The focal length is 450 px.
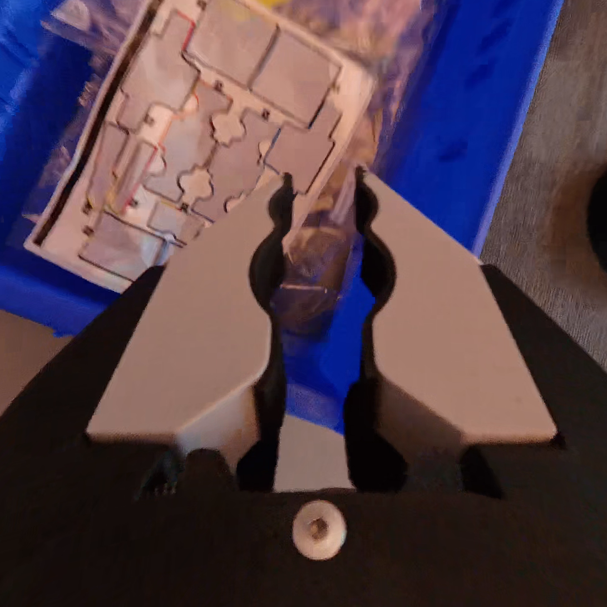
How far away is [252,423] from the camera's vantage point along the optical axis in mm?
77

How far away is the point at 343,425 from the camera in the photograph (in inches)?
9.12

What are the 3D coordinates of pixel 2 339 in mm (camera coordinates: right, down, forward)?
(-154, 15, 247)

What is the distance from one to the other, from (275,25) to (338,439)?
229 millimetres

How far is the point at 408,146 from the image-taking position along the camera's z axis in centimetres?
26.1

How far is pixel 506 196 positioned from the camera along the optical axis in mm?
1066

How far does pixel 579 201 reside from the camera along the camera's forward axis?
110.1 centimetres

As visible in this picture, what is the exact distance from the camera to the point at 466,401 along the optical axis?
0.070 meters

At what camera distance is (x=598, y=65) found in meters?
1.074

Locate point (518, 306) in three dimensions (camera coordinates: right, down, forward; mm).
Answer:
(41, 0, 84)

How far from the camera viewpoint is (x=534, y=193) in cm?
107.8

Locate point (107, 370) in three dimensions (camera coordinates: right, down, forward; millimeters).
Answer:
(-31, 9, 76)

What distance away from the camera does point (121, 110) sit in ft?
0.625
